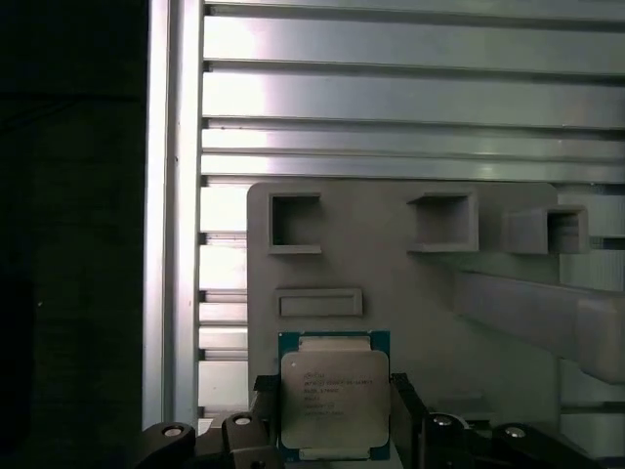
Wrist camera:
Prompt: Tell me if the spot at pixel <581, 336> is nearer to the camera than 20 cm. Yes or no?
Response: yes

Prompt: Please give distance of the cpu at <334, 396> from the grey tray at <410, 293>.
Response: around 13.2 cm

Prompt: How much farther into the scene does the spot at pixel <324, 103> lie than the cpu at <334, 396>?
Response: around 12.1 cm

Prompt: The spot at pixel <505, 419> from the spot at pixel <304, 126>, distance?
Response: around 24.8 cm

